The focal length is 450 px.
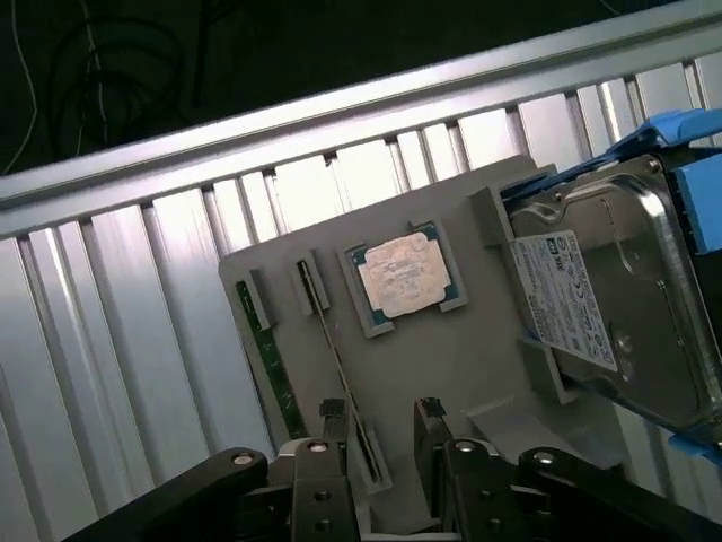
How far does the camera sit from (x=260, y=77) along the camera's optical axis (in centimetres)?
106.6

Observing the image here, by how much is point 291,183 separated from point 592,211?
6.96 inches

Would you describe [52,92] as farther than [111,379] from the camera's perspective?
Yes

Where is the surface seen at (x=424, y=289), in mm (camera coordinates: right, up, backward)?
(38, -8, -260)

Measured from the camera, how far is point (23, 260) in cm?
27.7

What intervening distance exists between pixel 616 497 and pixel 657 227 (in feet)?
0.278

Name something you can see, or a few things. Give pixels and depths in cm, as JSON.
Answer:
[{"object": "hard drive", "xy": [609, 306], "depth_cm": 17.0}, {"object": "CPU", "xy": [401, 274], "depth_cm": 25.9}, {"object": "grey fixture tray", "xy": [474, 361], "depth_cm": 27.4}, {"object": "ram", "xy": [336, 378], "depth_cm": 27.3}]

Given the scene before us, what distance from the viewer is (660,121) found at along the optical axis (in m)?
0.126

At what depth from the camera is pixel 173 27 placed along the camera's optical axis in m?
1.075

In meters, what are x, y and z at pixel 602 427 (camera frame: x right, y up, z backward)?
(0.153, -0.095, -0.277)

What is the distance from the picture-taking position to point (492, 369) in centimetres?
27.5

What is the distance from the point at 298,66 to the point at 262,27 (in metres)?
0.128

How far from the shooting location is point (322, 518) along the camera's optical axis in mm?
77

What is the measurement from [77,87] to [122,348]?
1.106m

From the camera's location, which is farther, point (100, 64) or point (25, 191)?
point (100, 64)

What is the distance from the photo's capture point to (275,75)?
1067 millimetres

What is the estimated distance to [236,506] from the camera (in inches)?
3.68

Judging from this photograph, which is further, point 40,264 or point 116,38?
point 116,38
